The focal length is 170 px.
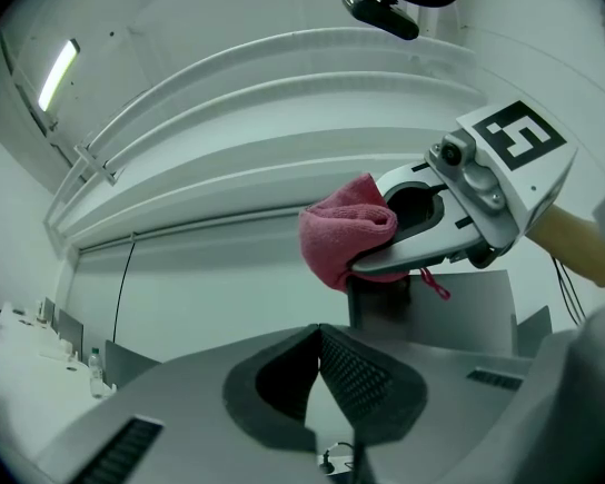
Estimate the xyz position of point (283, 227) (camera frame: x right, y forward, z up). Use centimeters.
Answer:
(-10.4, 88.6, 7.7)

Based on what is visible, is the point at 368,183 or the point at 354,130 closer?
the point at 368,183

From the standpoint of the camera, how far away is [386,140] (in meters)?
0.727

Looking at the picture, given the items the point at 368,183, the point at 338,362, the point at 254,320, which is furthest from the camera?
the point at 254,320

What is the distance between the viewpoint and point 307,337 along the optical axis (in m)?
0.093

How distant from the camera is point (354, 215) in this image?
11.7 cm

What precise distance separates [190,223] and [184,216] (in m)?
0.062

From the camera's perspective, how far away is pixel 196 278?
849mm

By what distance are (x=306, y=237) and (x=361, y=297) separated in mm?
72

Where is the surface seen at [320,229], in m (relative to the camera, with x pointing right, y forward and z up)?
(0.014, 0.128, 0.009)

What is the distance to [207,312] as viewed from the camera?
75.5 centimetres

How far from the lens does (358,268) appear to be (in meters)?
0.126

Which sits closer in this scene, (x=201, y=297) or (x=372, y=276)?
(x=372, y=276)

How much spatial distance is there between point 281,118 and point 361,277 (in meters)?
0.826

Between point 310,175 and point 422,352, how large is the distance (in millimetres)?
768

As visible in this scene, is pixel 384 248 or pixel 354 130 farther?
pixel 354 130

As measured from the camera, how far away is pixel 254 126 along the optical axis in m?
0.707

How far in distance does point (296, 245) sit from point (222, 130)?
0.688 m

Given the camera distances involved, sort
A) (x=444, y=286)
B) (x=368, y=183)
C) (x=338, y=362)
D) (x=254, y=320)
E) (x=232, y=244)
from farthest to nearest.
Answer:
(x=232, y=244), (x=254, y=320), (x=444, y=286), (x=368, y=183), (x=338, y=362)

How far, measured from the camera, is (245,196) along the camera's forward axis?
2.773ft

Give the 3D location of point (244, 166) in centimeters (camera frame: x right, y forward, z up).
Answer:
(-33.4, 88.4, 42.6)

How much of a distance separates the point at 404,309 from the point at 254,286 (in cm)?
72.7

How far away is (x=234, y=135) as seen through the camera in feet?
2.429
